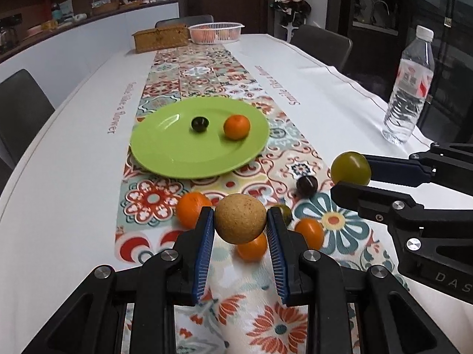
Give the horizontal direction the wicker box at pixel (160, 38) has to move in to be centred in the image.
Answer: right
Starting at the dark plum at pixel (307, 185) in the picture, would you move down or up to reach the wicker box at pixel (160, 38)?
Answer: up
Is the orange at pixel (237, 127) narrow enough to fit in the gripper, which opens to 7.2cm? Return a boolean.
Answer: true
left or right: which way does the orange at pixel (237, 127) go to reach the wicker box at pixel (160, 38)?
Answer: left
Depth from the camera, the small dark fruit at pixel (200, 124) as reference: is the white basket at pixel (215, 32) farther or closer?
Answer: farther
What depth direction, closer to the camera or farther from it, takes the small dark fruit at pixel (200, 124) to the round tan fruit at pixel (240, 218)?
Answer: closer
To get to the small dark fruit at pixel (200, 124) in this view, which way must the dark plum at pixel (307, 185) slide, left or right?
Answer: left
